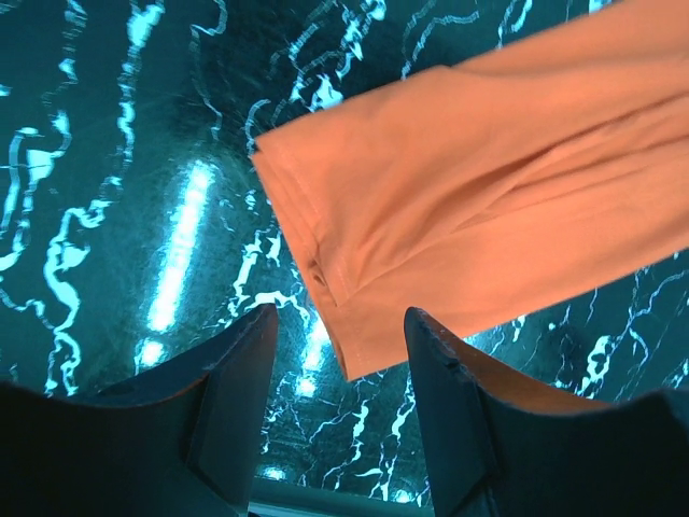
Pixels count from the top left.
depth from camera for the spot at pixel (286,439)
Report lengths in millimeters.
About 341mm
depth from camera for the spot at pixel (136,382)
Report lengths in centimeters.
About 7.9cm
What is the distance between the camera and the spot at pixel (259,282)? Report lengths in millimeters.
About 308mm
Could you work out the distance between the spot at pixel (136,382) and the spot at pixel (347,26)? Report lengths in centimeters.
About 27.0cm
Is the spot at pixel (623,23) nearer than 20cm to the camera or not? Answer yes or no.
No
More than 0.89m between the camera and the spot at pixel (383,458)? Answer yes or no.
No
